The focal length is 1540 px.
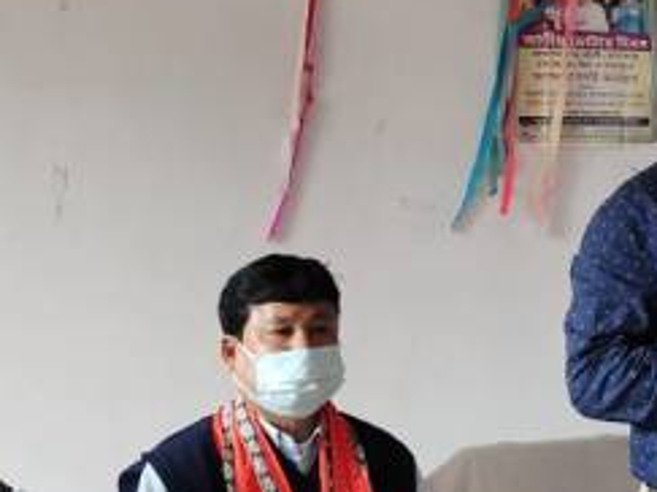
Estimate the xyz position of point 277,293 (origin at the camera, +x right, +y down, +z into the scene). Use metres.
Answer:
(-0.07, 0.07, 2.31)

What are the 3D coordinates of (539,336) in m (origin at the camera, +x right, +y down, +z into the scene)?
(0.48, 0.21, 3.47)

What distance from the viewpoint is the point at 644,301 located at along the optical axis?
2.05 metres

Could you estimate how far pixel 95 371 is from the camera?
10.1 ft

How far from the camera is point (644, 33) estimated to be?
3.47 meters

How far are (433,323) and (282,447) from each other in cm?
106

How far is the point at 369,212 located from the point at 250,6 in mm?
492

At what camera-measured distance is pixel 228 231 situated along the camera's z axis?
3.17 meters

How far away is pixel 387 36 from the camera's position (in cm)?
328

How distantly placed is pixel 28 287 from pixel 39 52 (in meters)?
0.45

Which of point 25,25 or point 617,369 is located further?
point 25,25

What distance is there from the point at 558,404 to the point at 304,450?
1290mm

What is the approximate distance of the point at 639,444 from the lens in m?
2.14

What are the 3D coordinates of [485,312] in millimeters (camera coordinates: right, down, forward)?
(347, 147, 3402)

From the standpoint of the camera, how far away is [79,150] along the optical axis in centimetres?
306

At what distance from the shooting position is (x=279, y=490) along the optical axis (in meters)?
2.31

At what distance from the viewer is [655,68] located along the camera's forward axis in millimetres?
3495

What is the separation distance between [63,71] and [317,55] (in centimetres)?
52

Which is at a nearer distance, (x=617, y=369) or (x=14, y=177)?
(x=617, y=369)

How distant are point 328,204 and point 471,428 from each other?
61 cm

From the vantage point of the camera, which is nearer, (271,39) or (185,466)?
(185,466)
